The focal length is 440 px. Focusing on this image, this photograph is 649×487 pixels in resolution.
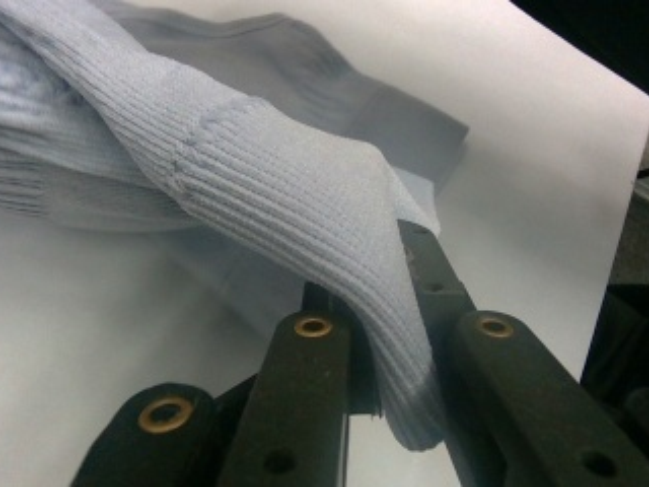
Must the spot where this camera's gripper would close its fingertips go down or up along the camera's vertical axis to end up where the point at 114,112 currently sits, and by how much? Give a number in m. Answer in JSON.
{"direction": "up", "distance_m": 0.035}

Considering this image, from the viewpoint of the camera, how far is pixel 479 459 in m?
0.07

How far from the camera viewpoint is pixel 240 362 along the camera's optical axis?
0.603 feet

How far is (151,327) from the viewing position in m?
0.19

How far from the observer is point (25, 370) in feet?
0.57

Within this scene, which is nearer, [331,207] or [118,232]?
[331,207]

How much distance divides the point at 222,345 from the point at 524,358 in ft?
0.47

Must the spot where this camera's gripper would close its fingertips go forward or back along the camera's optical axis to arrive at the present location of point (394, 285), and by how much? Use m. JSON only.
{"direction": "back", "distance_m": 0.033}

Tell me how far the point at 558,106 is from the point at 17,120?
0.988 ft

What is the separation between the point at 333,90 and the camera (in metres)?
0.25

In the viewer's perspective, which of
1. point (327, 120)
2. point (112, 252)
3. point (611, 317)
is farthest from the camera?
point (611, 317)

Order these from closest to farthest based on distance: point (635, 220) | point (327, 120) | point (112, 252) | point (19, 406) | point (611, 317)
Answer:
point (19, 406) → point (112, 252) → point (327, 120) → point (611, 317) → point (635, 220)

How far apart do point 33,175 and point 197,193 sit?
2.69 inches

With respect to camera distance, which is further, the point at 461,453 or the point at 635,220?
the point at 635,220

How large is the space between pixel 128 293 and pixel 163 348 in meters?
0.03

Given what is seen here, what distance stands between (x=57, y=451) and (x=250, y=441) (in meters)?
0.15

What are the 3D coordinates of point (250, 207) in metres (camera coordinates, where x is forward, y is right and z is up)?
(0.082, -0.014, 0.007)

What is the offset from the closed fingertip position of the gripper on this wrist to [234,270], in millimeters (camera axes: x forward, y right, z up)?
(89, -54, -5)

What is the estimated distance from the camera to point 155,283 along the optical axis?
19.6cm

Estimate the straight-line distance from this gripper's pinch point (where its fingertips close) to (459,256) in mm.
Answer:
123

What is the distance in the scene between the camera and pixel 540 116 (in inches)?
11.09

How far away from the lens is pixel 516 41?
1.045 ft

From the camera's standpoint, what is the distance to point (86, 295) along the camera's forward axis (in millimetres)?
190

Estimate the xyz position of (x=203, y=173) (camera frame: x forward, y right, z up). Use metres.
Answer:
(0.084, -0.023, 0.013)

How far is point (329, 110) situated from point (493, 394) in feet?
0.68

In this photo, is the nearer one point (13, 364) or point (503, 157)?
point (13, 364)

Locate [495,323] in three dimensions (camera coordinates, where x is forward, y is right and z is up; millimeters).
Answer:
(74, 29, -14)
